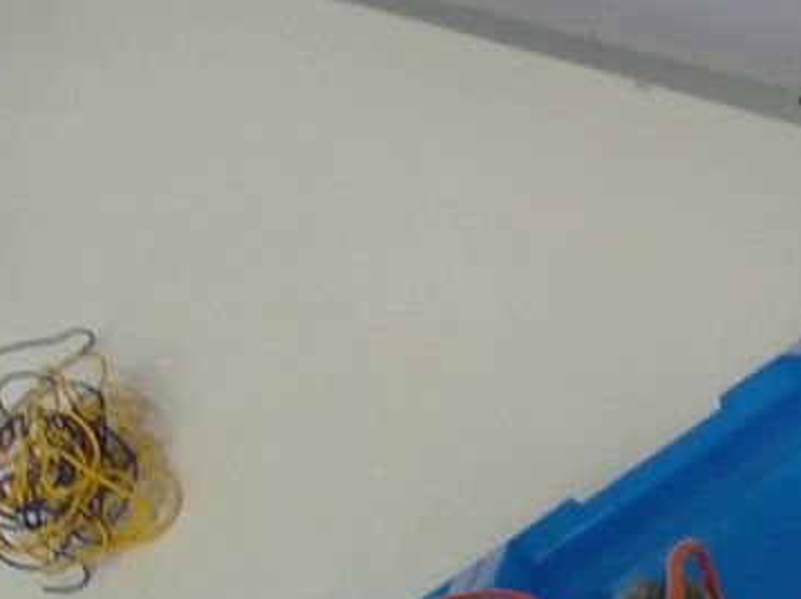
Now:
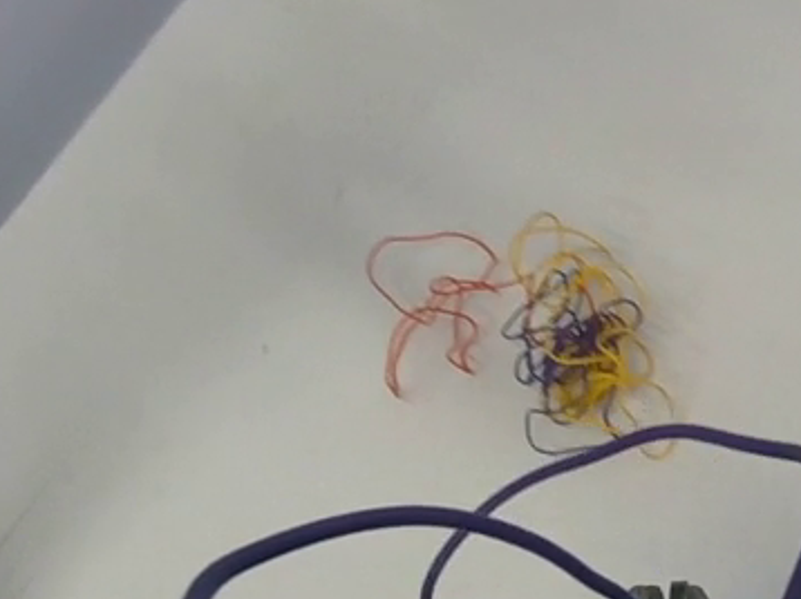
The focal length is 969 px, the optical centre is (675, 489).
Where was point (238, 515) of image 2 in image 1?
out of view
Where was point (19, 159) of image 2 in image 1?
out of view
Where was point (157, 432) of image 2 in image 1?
out of view
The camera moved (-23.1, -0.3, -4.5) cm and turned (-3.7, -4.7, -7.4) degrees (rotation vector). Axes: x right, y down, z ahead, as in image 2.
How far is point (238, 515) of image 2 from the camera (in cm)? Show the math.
Match in image 1: out of view, so can't triangulate
Depth by eye ≈ 61.2 cm
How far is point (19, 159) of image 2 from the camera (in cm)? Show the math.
Match in image 1: out of view, so can't triangulate
Depth by eye ≈ 78.7 cm
